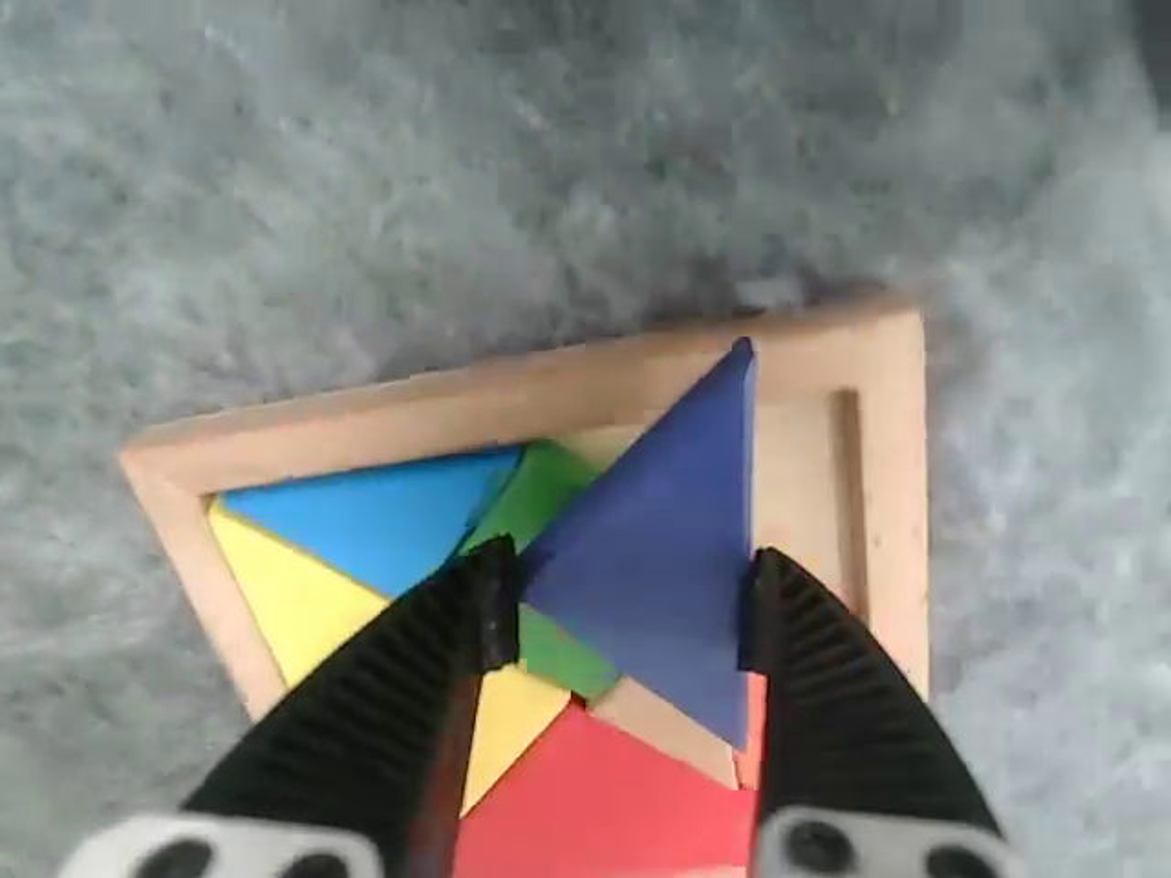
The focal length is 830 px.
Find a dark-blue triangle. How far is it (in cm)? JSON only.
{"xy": [641, 566], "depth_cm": 11.8}
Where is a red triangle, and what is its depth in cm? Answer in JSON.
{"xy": [595, 803], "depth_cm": 17.8}
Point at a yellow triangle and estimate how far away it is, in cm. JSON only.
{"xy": [311, 608], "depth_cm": 15.3}
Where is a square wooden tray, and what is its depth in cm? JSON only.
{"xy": [838, 471], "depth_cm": 14.2}
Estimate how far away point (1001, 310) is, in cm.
13.7
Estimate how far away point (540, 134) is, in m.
0.12
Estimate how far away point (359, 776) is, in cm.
8.3
